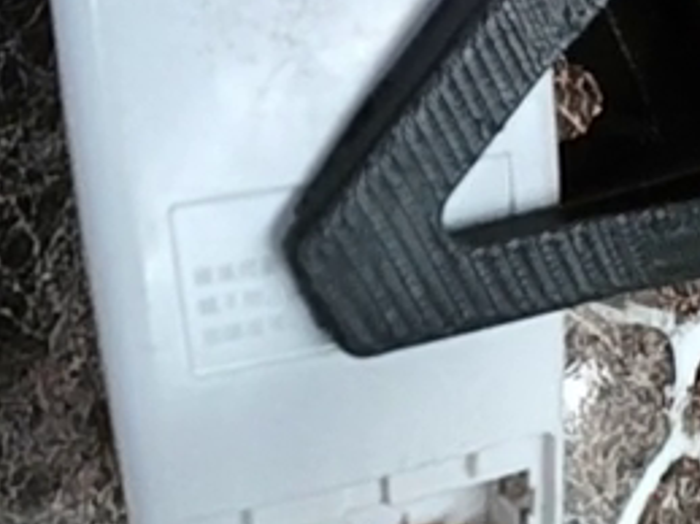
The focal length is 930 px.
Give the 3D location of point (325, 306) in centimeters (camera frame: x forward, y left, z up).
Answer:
(9.2, 0.2, -0.4)

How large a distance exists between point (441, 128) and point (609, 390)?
153 mm

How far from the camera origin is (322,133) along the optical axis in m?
0.091

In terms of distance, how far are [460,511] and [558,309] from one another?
0.109 feet

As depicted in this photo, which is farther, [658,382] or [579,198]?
[658,382]

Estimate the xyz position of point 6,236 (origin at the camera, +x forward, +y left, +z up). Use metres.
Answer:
(0.187, 0.072, 0.005)

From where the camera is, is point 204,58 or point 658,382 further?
point 658,382

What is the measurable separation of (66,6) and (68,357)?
11.9 cm

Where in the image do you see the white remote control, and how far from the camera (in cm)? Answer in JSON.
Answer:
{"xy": [277, 9], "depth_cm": 8.7}

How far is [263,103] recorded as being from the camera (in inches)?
3.50

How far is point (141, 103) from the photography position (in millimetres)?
85

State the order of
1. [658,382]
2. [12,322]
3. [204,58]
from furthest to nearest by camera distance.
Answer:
[658,382], [12,322], [204,58]

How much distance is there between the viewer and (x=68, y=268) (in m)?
0.190

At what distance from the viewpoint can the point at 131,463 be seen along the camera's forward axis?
0.095m

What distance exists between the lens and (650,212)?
96 millimetres

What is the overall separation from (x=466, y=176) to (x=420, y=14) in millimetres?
17

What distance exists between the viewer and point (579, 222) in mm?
96

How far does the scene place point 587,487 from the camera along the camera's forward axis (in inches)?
8.63
